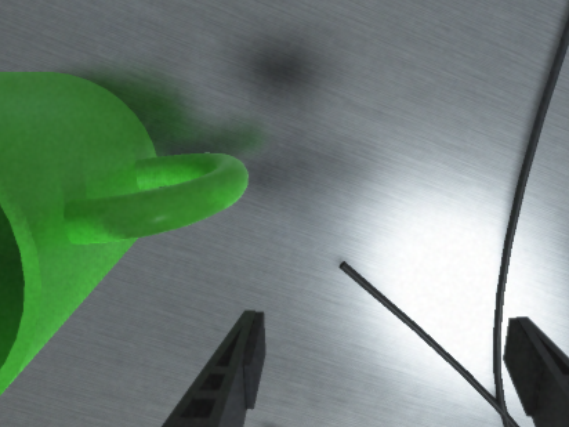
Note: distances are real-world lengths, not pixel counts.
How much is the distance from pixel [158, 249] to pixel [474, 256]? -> As the crow flies, pixel [158, 249] to pixel [474, 256] is 4.9 inches.
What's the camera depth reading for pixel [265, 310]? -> Pixel [265, 310] appears at a camera distance of 8.1 inches.
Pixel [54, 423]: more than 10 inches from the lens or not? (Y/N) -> N.
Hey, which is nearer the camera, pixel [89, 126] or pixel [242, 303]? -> Of the two, pixel [89, 126] and pixel [242, 303], the one nearest the camera is pixel [89, 126].
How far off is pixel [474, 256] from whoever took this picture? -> The estimated depth of pixel [474, 256] from the camera is 7.9 inches.
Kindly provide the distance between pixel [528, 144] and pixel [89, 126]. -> Going straight from pixel [528, 144] to pixel [89, 126] covers 6.1 inches.
